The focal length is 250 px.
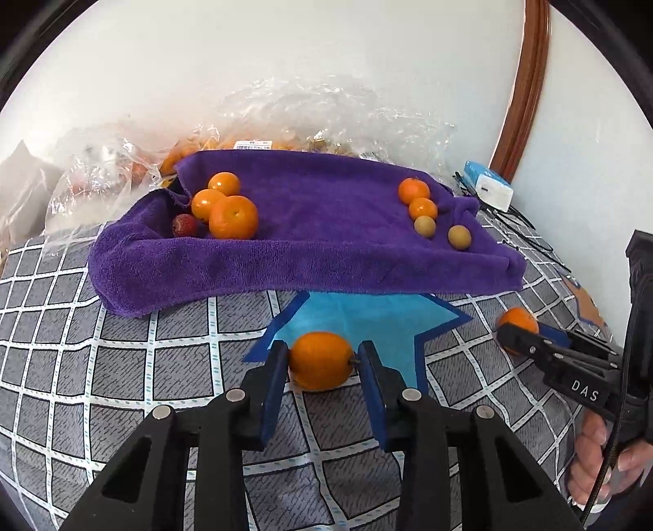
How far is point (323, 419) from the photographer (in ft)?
0.374

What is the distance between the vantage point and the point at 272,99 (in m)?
0.307

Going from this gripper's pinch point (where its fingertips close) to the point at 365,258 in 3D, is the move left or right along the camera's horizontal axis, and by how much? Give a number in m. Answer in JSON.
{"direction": "right", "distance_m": 0.028}

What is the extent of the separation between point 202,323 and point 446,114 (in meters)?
0.606

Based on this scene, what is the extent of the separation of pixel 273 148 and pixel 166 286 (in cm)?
25.9

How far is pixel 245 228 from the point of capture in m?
0.177

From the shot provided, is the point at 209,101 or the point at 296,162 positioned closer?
the point at 296,162

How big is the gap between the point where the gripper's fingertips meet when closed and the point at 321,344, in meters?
0.017

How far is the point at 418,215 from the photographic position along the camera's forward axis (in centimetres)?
25.5

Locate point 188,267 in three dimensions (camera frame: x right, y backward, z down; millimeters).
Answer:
(-82, -138, -10)

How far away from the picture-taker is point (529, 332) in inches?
5.35

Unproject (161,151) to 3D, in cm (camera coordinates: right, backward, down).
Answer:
(-20.0, -23.2, -16.4)

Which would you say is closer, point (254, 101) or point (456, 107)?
point (254, 101)

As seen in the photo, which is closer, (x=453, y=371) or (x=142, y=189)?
(x=453, y=371)

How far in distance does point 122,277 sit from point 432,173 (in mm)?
487

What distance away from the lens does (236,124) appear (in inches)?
12.18

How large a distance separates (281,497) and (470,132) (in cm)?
71.5

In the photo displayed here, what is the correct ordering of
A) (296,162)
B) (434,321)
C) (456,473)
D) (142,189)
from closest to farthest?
(456,473), (434,321), (142,189), (296,162)

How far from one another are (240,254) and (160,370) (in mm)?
85

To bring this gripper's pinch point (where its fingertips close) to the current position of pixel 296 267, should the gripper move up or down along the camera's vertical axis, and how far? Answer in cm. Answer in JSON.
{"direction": "up", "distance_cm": 4.5}

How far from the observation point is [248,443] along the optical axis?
63 mm

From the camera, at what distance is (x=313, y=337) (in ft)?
0.387

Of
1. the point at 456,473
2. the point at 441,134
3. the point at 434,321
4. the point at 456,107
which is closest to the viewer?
the point at 456,473

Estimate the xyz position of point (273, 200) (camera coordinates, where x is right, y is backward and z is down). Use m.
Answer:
(-0.051, -0.249, -0.087)

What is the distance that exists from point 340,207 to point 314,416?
0.693 ft

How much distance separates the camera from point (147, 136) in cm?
24.3

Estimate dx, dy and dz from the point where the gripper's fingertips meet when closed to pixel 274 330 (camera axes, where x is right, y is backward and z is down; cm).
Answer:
(-2.9, -1.7, -0.7)
